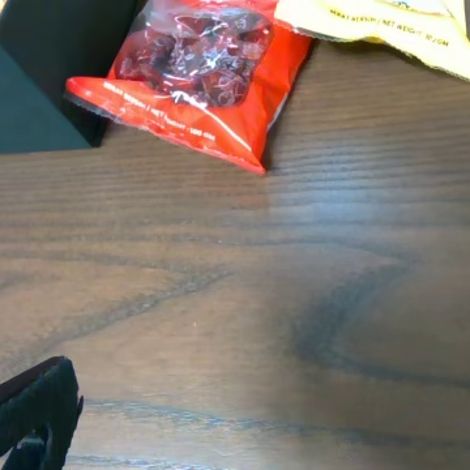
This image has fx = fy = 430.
> Work out how far the gripper fingertips are from the yellow bag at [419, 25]. Answer in m.
0.193
